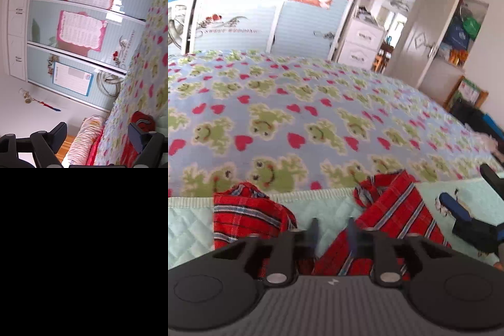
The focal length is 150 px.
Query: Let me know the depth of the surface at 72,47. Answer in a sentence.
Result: It's about 1.92 m away.
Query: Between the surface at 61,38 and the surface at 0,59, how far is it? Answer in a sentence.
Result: The distance is about 1.30 m.
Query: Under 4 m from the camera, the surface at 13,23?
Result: yes
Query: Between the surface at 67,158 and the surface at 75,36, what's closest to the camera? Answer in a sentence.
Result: The surface at 67,158 is closer to the camera.
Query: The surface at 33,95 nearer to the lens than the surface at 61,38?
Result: no
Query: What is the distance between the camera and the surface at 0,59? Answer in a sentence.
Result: That's 2.33 m.
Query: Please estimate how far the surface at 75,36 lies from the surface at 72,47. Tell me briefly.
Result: About 0.15 m.
